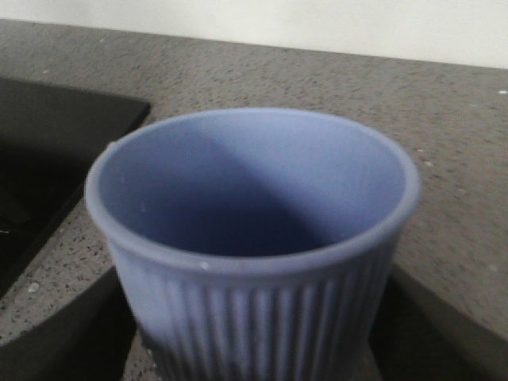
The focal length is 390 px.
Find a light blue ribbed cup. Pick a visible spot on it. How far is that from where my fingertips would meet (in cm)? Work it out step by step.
Where the fingertips would meet: pixel (259, 287), depth ≈ 11.7 cm
Light blue ribbed cup: pixel (251, 222), depth ≈ 14.5 cm
Forward = object depth - fingertip depth = 14.5 - 11.7 = 2.8 cm
Right of the fingertips ≈ -0.3 cm
Down from the fingertips ≈ -1.7 cm
Distance = sqrt(forward^2 + right^2 + down^2) = sqrt(2.8^2 + (-0.3)^2 + (-1.7)^2) = 3.3 cm
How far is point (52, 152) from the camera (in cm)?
27.1
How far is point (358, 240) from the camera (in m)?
0.07
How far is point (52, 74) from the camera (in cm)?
35.5
